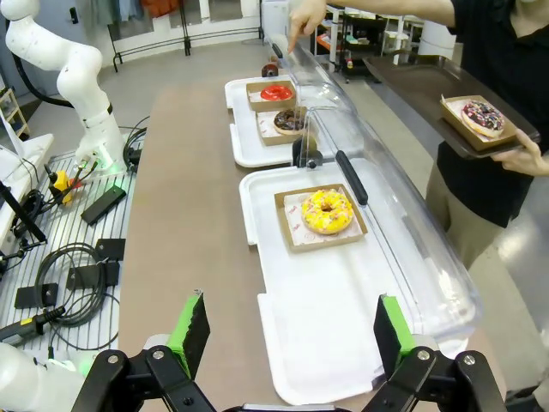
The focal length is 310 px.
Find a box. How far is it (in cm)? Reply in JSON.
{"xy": [334, 240], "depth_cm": 52.8}
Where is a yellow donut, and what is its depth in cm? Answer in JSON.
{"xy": [327, 210], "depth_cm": 57.0}
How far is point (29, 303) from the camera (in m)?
0.600
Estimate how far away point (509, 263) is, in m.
1.431
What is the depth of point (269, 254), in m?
0.529
